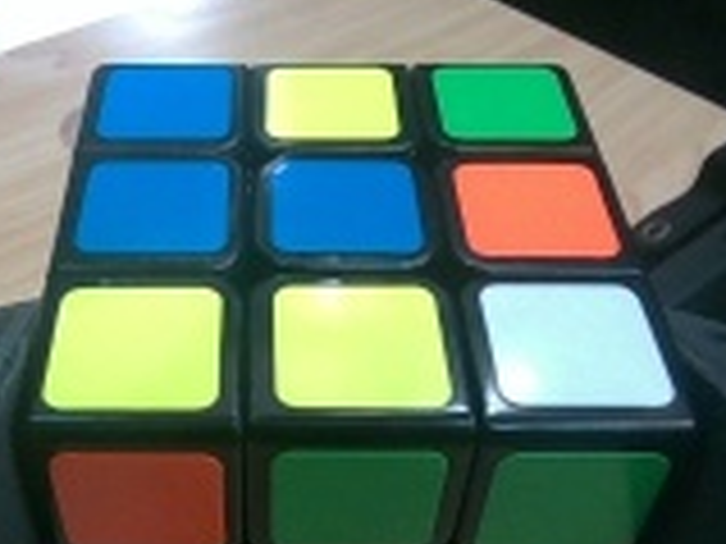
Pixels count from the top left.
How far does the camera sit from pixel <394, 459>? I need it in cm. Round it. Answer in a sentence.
Seen from the camera, pixel <394, 459> lies at a depth of 7 centimetres.
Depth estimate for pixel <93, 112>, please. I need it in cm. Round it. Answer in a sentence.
Pixel <93, 112> lies at roughly 10 centimetres from the camera.
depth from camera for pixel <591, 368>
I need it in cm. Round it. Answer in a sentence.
The depth of pixel <591, 368> is 8 centimetres.
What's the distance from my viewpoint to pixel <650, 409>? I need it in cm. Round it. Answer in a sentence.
The camera sees pixel <650, 409> at a depth of 8 centimetres.
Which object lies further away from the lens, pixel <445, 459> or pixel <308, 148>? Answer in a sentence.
Of pixel <445, 459> and pixel <308, 148>, the one farther from the camera is pixel <308, 148>.
